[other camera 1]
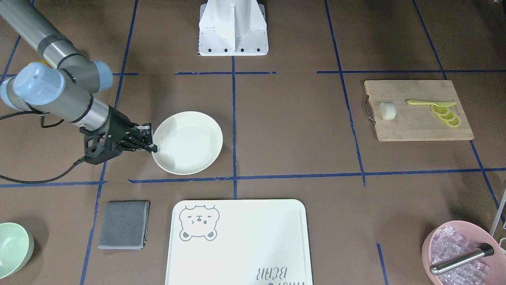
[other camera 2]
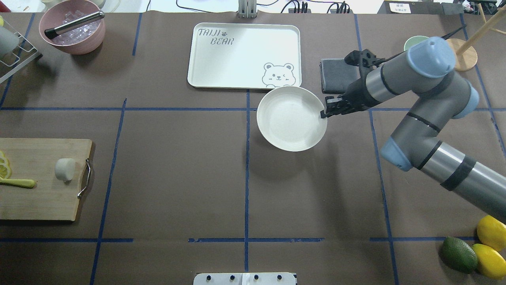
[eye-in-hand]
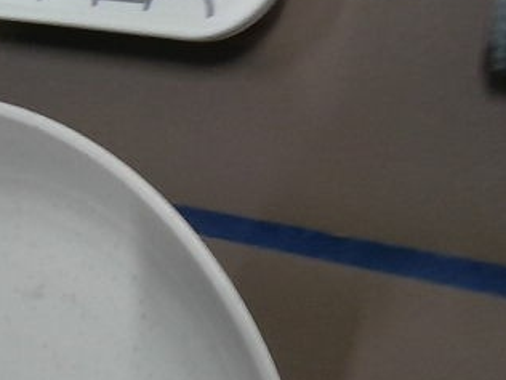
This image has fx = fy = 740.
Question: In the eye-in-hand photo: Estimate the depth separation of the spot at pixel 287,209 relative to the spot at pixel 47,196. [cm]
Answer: Around 7.0 centimetres.

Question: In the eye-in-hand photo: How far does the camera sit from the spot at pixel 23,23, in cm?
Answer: Around 30.6 centimetres.

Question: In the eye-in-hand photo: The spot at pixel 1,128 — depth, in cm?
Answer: Around 17.8 centimetres.

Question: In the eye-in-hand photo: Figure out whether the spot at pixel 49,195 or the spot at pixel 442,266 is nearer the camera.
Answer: The spot at pixel 49,195.

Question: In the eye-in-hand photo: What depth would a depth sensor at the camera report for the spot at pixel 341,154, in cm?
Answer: Around 24.8 centimetres.

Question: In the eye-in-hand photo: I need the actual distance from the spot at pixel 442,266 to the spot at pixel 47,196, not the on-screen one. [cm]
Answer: Around 12.3 centimetres.

